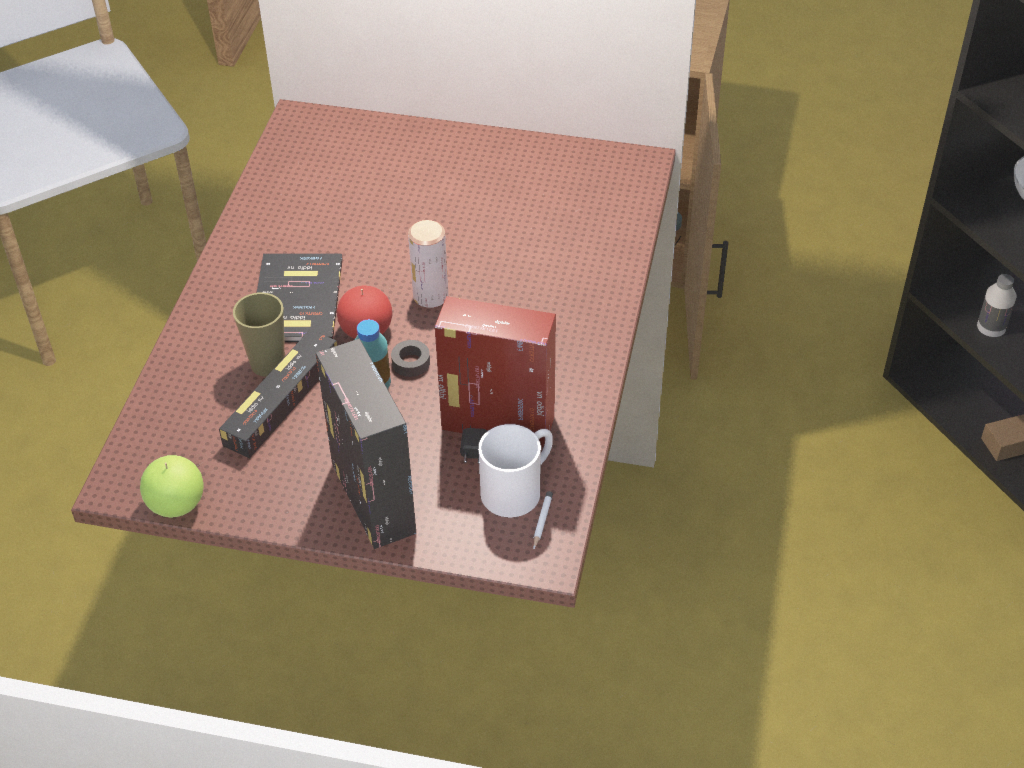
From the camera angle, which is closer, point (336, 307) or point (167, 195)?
point (336, 307)

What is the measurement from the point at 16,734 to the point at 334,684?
44.78 inches

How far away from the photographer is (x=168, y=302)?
3526mm

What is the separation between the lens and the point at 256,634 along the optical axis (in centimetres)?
293.0

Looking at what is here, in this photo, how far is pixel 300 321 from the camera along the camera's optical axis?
2.309 metres

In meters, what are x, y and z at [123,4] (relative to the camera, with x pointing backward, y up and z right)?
(-4.313, 1.040, -1.065)

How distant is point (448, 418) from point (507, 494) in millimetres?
172

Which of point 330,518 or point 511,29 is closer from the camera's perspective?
point 330,518

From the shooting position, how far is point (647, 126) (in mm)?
2563

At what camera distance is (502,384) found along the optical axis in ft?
6.824

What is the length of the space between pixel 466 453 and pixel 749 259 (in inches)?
64.31

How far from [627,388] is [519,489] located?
1.028 metres

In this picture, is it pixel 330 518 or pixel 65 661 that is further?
pixel 65 661

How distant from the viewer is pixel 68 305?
352.3cm

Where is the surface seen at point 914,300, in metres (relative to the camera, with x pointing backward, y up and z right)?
(-3.144, 0.167, 0.804)

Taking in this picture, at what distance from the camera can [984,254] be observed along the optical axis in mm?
3214

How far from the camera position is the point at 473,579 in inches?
79.27

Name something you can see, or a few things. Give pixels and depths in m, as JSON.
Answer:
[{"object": "mug", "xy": [511, 454], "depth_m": 2.100}, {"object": "pen", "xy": [542, 517], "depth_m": 2.064}]
